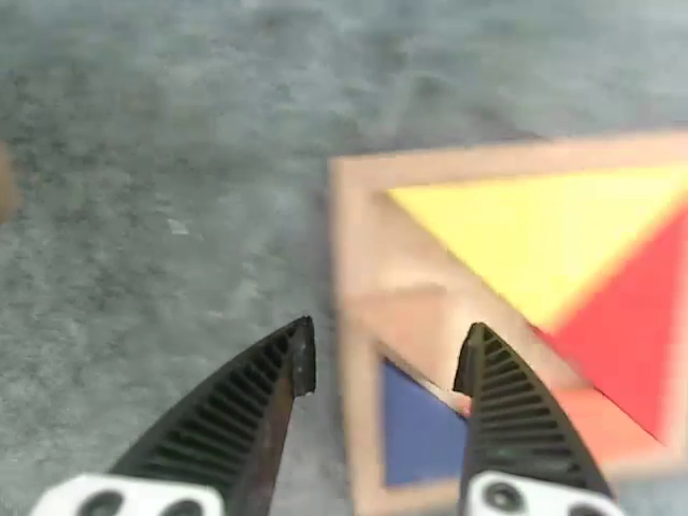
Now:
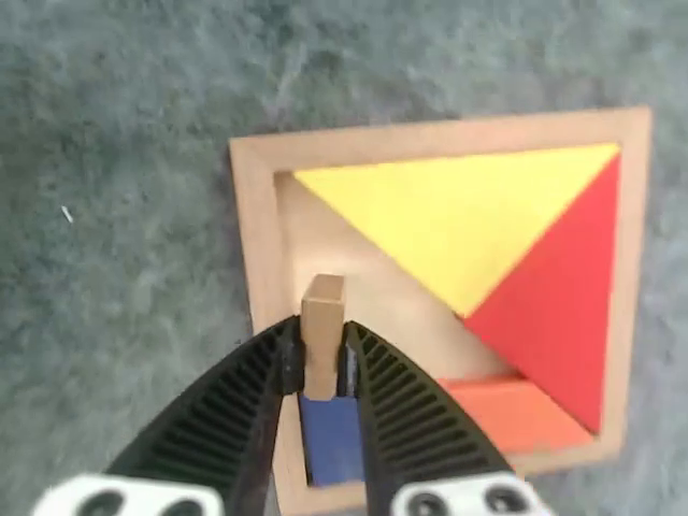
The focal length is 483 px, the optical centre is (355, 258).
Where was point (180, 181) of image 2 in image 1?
[282, 199]
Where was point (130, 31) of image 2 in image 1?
[248, 59]
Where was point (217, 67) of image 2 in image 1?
[325, 94]
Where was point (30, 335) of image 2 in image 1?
[135, 340]
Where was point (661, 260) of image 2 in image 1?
out of view
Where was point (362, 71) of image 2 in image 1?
[457, 99]
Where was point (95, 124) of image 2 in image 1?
[210, 144]
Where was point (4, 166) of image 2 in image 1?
[124, 181]
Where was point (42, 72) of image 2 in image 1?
[165, 95]
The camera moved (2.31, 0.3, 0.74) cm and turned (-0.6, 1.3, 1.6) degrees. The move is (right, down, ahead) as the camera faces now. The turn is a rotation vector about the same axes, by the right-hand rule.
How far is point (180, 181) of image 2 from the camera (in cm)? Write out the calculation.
In image 1: (282, 199)
Lens distortion: small
Corrected for the turn = (282, 199) rotated by (0.6, -1.3, -1.6) degrees = (269, 196)
Shift in x = 269 - 180 = 89 px
Pixels from centre = 269 - 355 = -86 px
Depth = (focal length × move right - pixels from centre × move ahead) / shift = (483 × 2.31 - (-86) × 0.74) / 89 = (1115.73 - (-63.64)) / 89 = 1179.37 / 89 = 13.3 cm
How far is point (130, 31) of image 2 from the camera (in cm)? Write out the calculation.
In image 1: (248, 59)
Lens distortion: small
Corrected for the turn = (248, 59) rotated by (0.6, -1.3, -1.6) degrees = (230, 55)
Shift in x = 230 - 130 = 100 px
Pixels from centre = 230 - 355 = -125 px
Depth = (focal length × move right - pixels from centre × move ahead) / shift = (483 × 2.31 - (-125) × 0.74) / 100 = (1115.73 - (-92.5)) / 100 = 1208.23 / 100 = 12.1 cm
